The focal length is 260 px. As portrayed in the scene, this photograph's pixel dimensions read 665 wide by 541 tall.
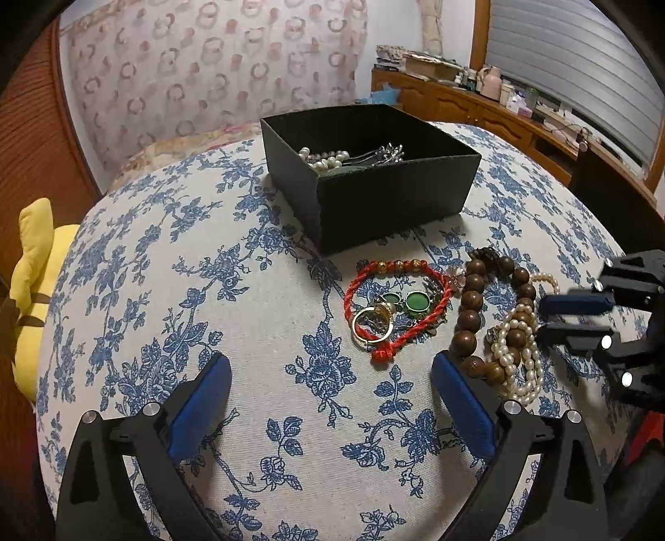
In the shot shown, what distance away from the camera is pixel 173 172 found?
24.3 centimetres

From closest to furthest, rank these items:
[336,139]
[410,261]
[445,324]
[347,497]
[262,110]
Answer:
[347,497] → [445,324] → [410,261] → [336,139] → [262,110]

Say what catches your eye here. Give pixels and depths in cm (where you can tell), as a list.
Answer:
- cluttered wooden dresser (478,104): 100.3 cm
- brown wooden bead bracelet (472,300)
- gold ring (372,329)
- red cord bracelet (353,287)
- black box (374,200): 13.7 cm
- yellow plush toy (38,266)

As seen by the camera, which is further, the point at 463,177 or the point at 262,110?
the point at 262,110

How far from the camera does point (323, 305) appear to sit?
13.8 cm

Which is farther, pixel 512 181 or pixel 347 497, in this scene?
pixel 512 181

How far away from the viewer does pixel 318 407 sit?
0.105m

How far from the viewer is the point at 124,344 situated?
0.384ft

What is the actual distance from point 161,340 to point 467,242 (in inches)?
8.43

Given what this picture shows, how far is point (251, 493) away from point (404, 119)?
29.0cm

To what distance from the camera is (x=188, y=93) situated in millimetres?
1239

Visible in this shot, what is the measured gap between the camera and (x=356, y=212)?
0.140 metres

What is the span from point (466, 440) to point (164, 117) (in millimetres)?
2183

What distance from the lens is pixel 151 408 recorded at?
0.200 ft

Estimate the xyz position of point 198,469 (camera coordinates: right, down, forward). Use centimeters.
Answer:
(-6.1, 8.5, 8.2)

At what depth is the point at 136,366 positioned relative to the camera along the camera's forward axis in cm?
11.0

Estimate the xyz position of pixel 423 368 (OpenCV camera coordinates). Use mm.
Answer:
(45, 42, 116)

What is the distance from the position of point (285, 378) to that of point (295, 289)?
0.051 m
